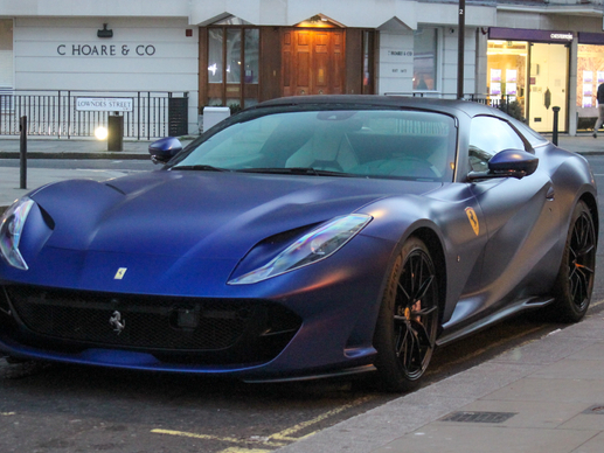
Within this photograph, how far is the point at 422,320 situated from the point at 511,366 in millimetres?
478

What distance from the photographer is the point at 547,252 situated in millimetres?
6304

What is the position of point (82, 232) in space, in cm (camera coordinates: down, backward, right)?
(3, -470, -93)

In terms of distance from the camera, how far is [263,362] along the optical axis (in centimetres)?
443

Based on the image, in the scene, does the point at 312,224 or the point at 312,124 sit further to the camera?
the point at 312,124

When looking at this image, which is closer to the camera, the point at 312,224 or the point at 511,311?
the point at 312,224

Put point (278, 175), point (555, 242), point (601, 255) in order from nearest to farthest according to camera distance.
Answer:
point (278, 175) → point (555, 242) → point (601, 255)

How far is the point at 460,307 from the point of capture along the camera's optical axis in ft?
17.7

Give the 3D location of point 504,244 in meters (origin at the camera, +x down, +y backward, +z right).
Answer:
(0.09, -5.80, 1.06)

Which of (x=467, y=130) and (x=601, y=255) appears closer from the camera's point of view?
(x=467, y=130)

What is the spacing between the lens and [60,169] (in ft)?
61.3

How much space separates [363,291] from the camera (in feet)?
14.8

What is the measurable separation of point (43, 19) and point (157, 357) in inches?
1118

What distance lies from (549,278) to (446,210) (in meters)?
1.46

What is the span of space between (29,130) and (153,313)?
27.7 metres

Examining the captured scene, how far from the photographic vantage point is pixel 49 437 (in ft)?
13.5

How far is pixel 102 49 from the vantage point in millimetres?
31184

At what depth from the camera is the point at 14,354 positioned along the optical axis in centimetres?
469

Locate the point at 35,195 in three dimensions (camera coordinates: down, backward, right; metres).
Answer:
(-0.14, -5.10, -1.23)

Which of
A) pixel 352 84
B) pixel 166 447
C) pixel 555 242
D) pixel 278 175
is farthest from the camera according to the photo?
pixel 352 84

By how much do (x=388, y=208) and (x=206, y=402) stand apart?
113 cm

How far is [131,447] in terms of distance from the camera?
398cm

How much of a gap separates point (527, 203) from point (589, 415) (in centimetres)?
213
